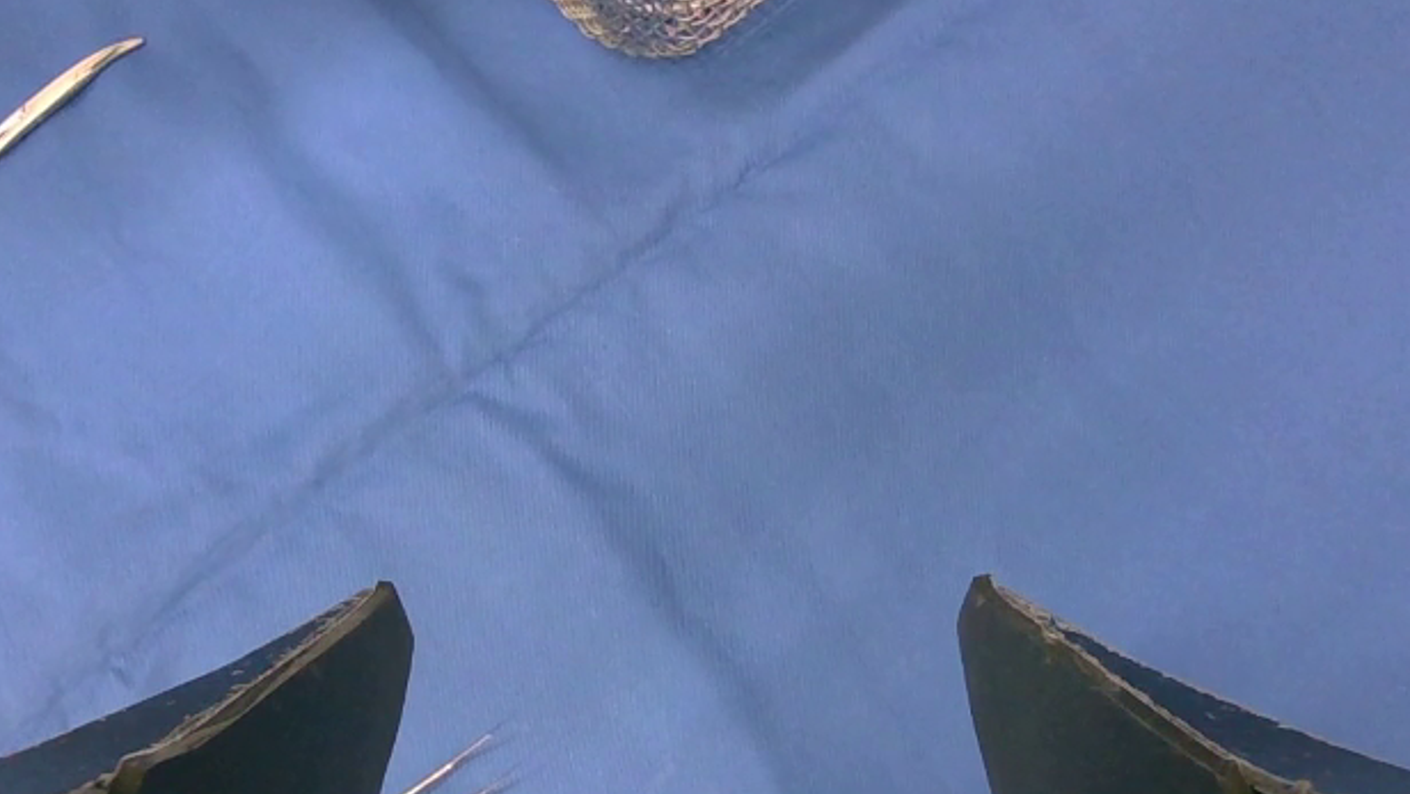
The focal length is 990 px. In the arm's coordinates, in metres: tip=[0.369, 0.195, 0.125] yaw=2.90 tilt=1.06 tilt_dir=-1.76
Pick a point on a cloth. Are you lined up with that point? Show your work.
Cloth: at (1097, 278)
Going straight down, the gripper lands at: (723, 634)
Offset right in the image ≈ 0.100 m
Offset up in the image ≈ 0.094 m
Image right, in the arm's axes = (cos(yaw), sin(yaw)) = (cos(2.90), sin(2.90)) = (-0.971, 0.239)
Image up, in the arm's axes = (-sin(yaw), cos(yaw)) = (-0.239, -0.971)
Move = offset right × image right + offset up × image up = 0.100 × (-0.971, 0.239) + 0.094 × (-0.239, -0.971) = (-0.120, -0.067) m
New position = tip + move = (0.369, 0.195) + (-0.120, -0.067) = (0.249, 0.128) m
Length of the move = √((-0.120)² + (-0.067)²) = 0.137 m
Lined up (within 0.02 m)? 0.137 ≥ 0.02, so no
